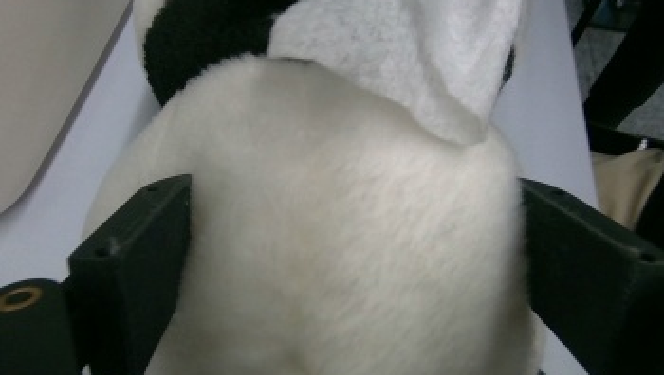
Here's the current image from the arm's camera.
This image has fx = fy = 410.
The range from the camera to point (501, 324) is 8.8cm.
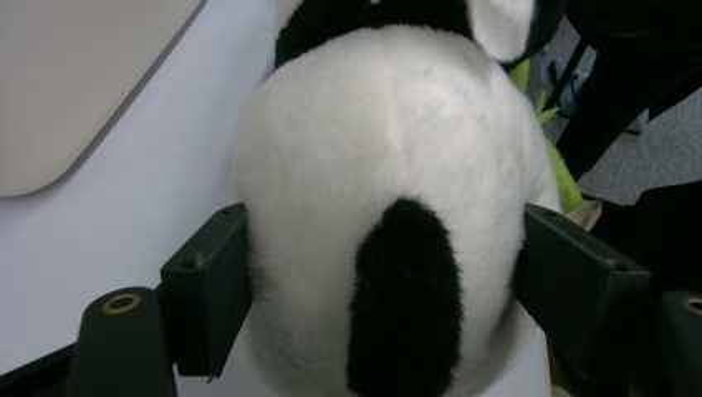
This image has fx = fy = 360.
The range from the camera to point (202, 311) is 6.9cm.
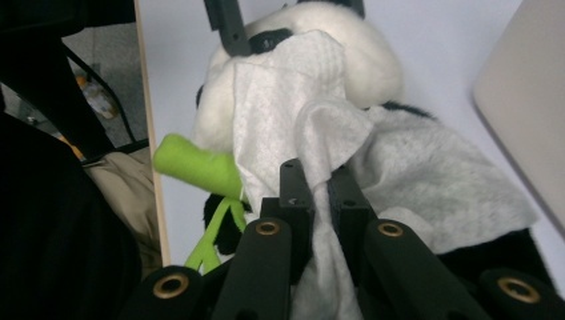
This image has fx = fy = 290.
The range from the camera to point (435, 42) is 30.0cm.
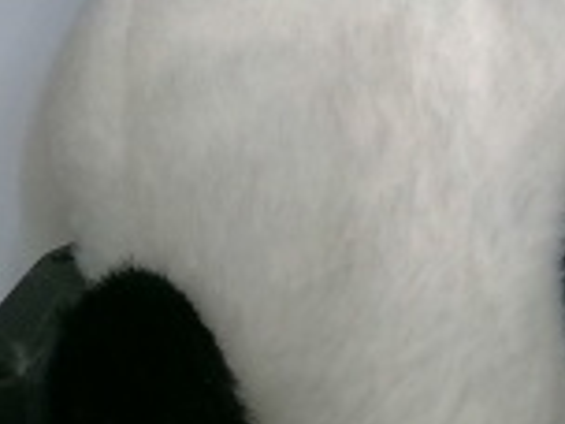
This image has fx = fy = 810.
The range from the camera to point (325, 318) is 7.2cm.
